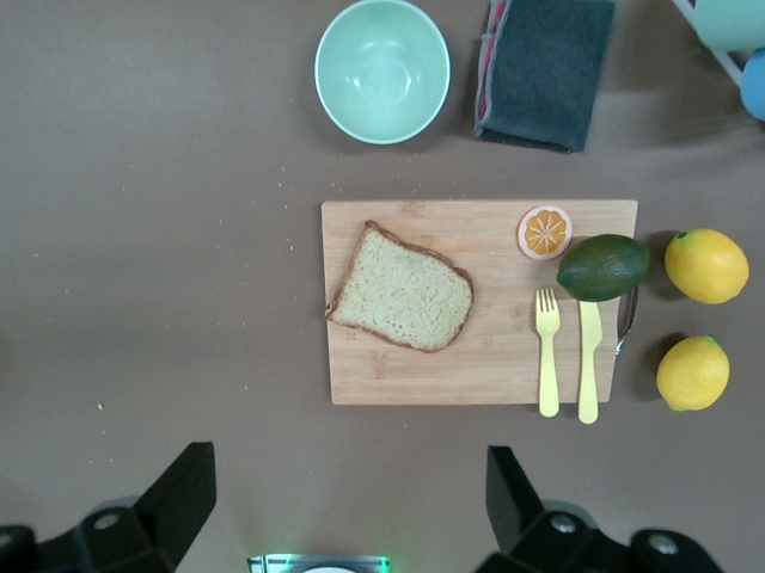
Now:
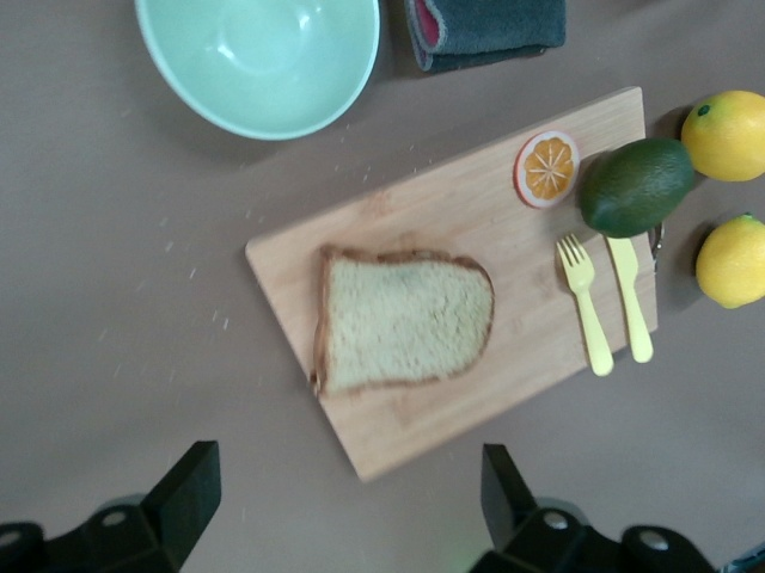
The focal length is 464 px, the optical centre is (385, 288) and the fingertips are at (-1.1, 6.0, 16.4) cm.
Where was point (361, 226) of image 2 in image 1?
[398, 218]
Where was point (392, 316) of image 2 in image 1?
[395, 285]
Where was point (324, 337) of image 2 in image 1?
[346, 278]
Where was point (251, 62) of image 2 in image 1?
[369, 95]
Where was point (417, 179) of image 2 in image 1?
[447, 203]
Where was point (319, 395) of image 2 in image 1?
[328, 320]
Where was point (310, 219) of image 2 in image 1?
[368, 200]
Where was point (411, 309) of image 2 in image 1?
[409, 286]
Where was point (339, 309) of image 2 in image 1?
[362, 263]
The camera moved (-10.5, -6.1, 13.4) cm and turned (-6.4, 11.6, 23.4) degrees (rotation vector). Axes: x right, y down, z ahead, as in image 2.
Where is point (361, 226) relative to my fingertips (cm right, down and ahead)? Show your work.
In image 1: (398, 218)
Lens distortion: small
With the camera's turn undone = (398, 218) rotated by (6.4, -11.6, -23.4) degrees = (264, 183)
Parallax in x = 264 - 361 = -97 px
Pixels from centre = 264 - 385 = -121 px
Depth = (focal length * move right - pixels from centre * move ahead) / parallax = (464 * (-10.5) - (-121) * 13.4) / (-97) = (-4872 - (-1621.4)) / (-97) = -3250.6 / (-97) = 33.5 cm
Right of the camera = (x - centre x) * depth / focal length = (361 - 385) * 33.5 / 464 = -1.7 cm
Down from the camera = (y - centre y) * depth / focal length = (226 - 288) * 33.5 / 464 = -4.5 cm
From the fingertips = (right, down, depth) - fingertips = (-1.7, -4.5, 33.5) - (-1.1, 6.0, 16.4) = (-0.6, -10.5, 17.1) cm
Is that point where the fingertips would close? no
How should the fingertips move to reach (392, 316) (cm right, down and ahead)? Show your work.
In image 1: (395, 285)
Lens distortion: small
With the camera's turn undone = (395, 285) rotated by (6.4, -11.6, -23.4) degrees = (290, 249)
Parallax in x = 290 - 392 = -102 px
Pixels from centre = 290 - 385 = -95 px
Depth = (focal length * move right - pixels from centre * move ahead) / parallax = (464 * (-10.5) - (-95) * 13.4) / (-102) = (-4872 - (-1273)) / (-102) = -3599 / (-102) = 35.3 cm
Right of the camera = (x - centre x) * depth / focal length = (392 - 385) * 35.3 / 464 = 0.5 cm
Down from the camera = (y - centre y) * depth / focal length = (316 - 288) * 35.3 / 464 = 2.1 cm
From the fingertips = (right, down, depth) - fingertips = (0.5, 2.1, 35.3) - (-1.1, 6.0, 16.4) = (1.6, -3.9, 18.9) cm
Is that point where the fingertips would close? no
